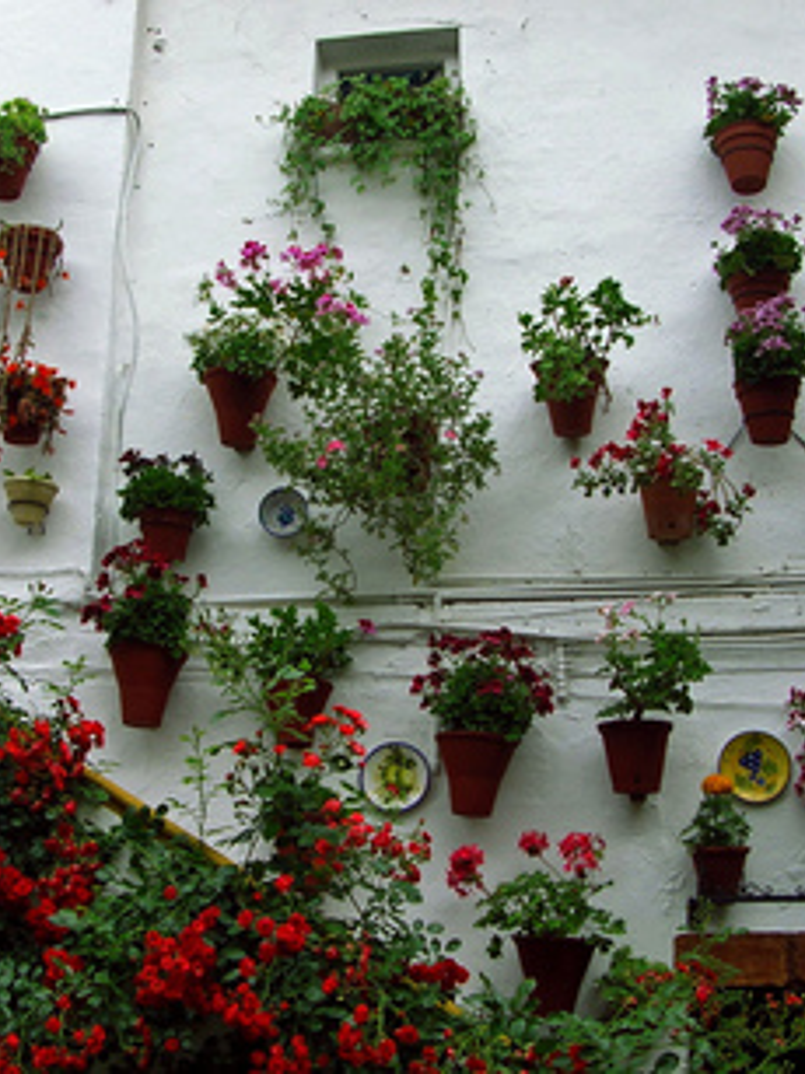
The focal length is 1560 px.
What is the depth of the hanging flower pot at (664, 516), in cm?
548.4
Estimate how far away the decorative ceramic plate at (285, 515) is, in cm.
588.7
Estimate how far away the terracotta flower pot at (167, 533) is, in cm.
577.0
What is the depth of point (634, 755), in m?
5.168
